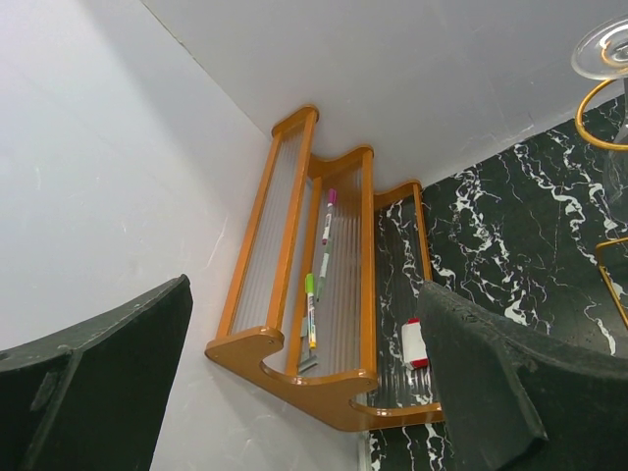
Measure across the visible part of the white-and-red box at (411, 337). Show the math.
Real span ≈ 7.5 cm
Edge pixels: (408, 321), (417, 367)
Apparent span = √((417 − 408)² + (367 − 321)²) = 47 px
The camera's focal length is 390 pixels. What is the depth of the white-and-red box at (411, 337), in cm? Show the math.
Distance from the camera = focal length × real span / apparent span = 390 × 7.5 / 47 = 62.2 cm
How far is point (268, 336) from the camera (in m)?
0.404
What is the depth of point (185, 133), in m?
0.582
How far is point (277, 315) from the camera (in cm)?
42.3
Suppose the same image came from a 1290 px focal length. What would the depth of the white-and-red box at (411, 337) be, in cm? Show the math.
Distance from the camera = focal length × real span / apparent span = 1290 × 7.5 / 47 = 205.9 cm
